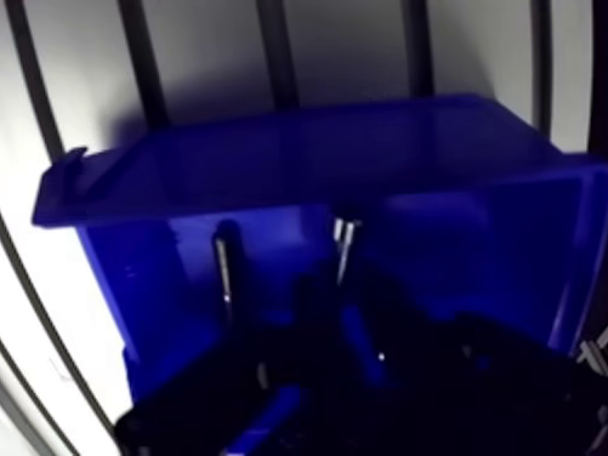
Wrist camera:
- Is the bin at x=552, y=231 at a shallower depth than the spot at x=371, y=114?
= Yes
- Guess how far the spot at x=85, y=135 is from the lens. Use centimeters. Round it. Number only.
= 17
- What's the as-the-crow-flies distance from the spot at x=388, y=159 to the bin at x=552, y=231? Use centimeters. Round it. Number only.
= 6
